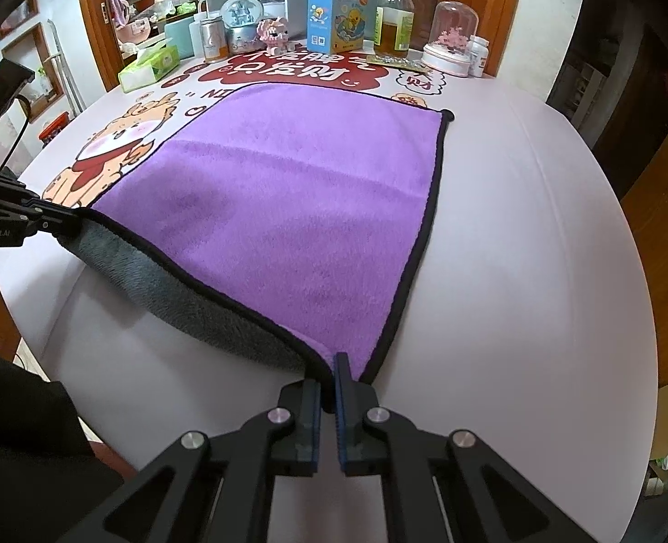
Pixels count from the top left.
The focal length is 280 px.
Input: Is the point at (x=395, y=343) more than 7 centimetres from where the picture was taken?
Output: yes
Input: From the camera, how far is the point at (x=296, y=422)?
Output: 7.3 centimetres
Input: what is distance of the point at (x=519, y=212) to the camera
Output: 22.2 centimetres
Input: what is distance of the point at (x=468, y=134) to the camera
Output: 28.8 centimetres
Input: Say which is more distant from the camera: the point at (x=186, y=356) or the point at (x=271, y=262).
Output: the point at (x=271, y=262)
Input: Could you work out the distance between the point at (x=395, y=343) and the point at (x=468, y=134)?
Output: 28.4 centimetres
